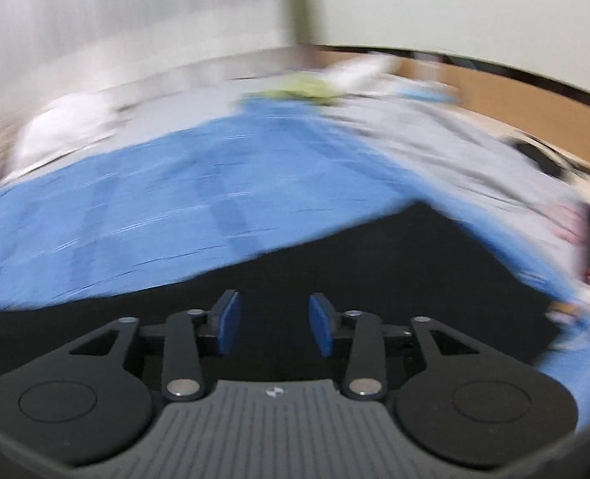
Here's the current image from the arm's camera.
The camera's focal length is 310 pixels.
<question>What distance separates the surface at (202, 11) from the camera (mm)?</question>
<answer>approximately 1214 millimeters</answer>
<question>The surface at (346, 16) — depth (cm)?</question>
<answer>approximately 99.7 centimeters</answer>
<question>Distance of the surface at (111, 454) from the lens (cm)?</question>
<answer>approximately 3.5 centimeters</answer>
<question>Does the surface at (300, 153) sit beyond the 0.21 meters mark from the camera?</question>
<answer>yes</answer>
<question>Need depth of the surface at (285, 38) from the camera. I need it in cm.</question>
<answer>approximately 141.8 centimeters</answer>
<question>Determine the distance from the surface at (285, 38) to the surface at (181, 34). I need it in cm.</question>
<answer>approximately 55.3 centimeters</answer>
